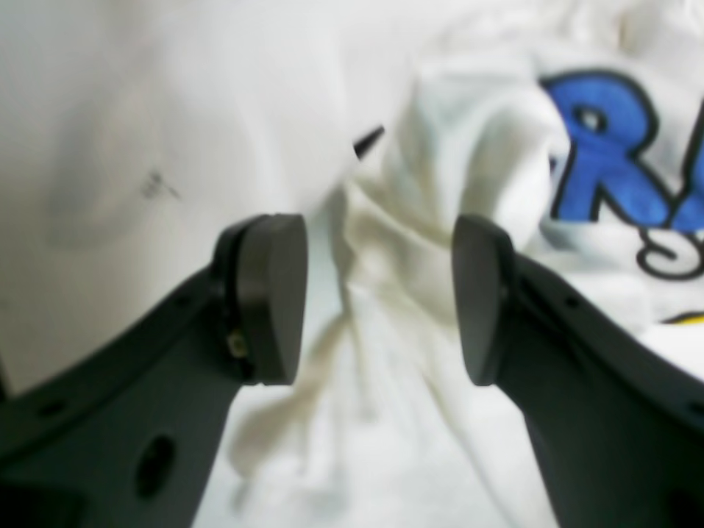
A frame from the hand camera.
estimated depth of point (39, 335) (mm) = 195
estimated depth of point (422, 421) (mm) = 174
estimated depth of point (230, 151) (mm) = 201
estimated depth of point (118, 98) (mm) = 208
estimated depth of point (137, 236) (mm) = 200
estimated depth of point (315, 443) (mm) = 174
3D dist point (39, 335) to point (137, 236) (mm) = 63
